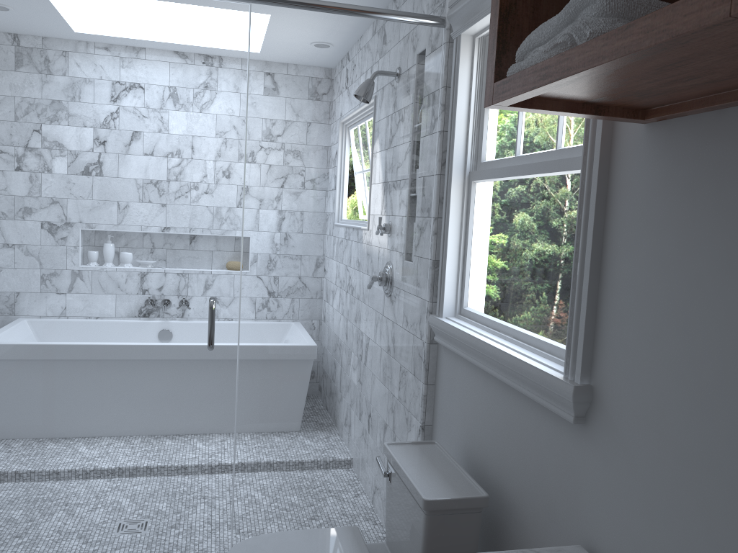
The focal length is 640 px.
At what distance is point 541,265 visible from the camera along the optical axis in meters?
12.6

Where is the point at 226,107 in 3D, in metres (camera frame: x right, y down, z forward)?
(-1.54, -1.83, 6.91)

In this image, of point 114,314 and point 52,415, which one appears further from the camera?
point 114,314

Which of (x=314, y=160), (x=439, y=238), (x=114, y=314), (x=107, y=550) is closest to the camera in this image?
(x=439, y=238)

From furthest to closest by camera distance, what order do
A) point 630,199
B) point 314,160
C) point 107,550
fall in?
point 314,160 → point 107,550 → point 630,199

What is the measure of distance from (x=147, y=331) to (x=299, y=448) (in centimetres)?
181

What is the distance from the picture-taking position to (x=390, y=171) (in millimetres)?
5976

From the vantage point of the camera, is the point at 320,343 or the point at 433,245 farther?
the point at 320,343

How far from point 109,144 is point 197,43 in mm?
1477

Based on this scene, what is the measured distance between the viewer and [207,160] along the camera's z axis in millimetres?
6634

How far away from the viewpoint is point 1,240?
5.88 m

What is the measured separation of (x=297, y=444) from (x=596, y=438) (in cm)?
417

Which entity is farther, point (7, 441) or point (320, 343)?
point (320, 343)

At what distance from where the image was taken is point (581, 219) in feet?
4.92

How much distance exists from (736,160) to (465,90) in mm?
1320

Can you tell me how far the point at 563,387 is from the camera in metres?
1.49

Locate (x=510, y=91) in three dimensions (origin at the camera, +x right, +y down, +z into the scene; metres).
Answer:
(0.25, -0.32, 1.12)

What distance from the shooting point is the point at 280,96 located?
283 inches

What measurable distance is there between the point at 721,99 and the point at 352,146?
607cm

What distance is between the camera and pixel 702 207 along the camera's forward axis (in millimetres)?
1153

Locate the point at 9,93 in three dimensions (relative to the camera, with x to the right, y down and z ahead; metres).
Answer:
(-3.57, -1.81, 6.34)

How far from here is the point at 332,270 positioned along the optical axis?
6501mm

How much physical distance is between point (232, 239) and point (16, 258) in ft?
6.46
